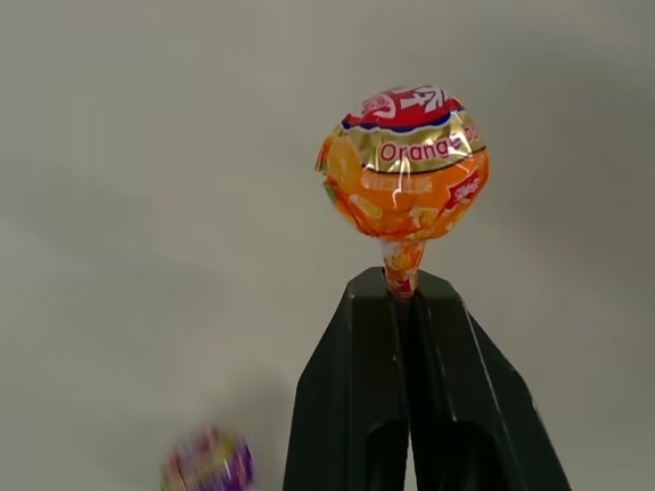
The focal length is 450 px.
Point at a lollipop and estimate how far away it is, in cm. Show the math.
Location: (403, 163)
Edge pixels: (351, 222), (480, 138)
Apparent size = √((480 - 351)² + (222 - 138)²) = 154 px
Real size ≈ 2.7 cm
Distance = focal length · real size / apparent size = 450 · 2.7 / 154 = 7.9 cm
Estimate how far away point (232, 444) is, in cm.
14.7
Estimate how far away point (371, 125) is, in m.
0.075
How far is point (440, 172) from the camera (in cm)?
7.3
